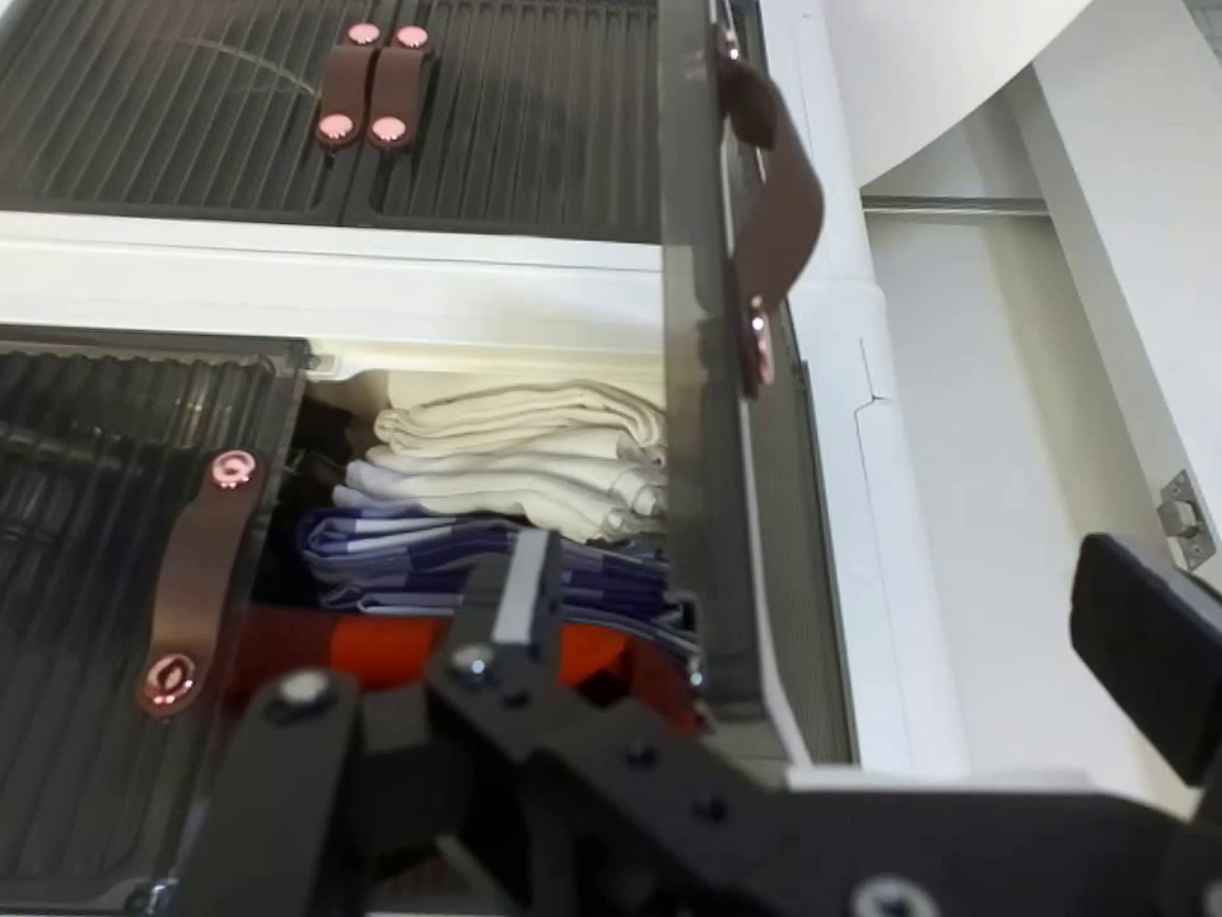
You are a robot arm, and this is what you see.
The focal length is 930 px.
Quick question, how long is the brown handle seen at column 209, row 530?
3.6 in
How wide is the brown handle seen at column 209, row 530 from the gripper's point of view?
0.8 in
